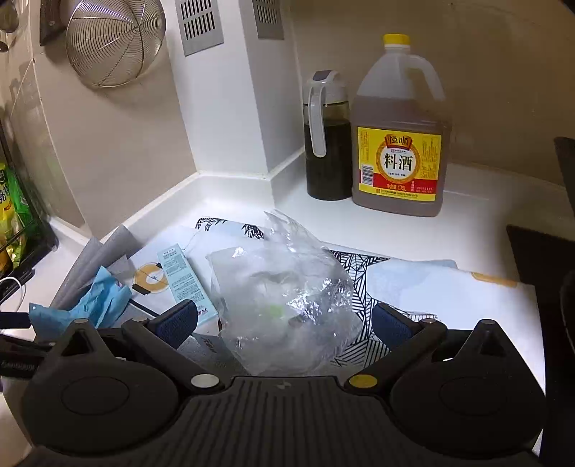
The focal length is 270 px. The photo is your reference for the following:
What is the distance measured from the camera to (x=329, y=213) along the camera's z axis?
396 millimetres

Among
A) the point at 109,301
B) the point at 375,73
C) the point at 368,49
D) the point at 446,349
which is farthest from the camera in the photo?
the point at 368,49

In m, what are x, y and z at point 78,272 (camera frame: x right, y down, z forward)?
(-0.269, 0.040, 0.271)

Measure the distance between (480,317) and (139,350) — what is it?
24.8 centimetres

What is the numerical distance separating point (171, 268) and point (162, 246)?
0.12 metres

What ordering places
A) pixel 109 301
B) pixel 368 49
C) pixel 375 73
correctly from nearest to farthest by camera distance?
pixel 109 301
pixel 375 73
pixel 368 49

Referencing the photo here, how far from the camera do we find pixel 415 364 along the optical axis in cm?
6.5

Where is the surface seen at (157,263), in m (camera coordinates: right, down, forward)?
(-0.175, 0.030, 0.336)

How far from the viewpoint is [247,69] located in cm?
30.5

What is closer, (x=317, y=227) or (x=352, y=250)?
(x=352, y=250)

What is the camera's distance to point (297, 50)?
383 mm

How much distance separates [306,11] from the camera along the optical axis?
0.33 meters

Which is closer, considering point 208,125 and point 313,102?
point 313,102

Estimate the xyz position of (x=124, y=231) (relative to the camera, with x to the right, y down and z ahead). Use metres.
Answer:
(-0.218, -0.013, 0.315)

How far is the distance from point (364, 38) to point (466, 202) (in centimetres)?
31.5

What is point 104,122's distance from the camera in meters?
0.27

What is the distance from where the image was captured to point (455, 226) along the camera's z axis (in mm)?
331

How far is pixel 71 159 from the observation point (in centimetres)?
24.6

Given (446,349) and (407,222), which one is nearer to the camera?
(446,349)

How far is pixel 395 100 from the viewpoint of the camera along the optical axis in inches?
11.20

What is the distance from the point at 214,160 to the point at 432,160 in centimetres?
33.4

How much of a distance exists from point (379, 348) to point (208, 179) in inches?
14.78

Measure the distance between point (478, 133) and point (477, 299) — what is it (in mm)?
298
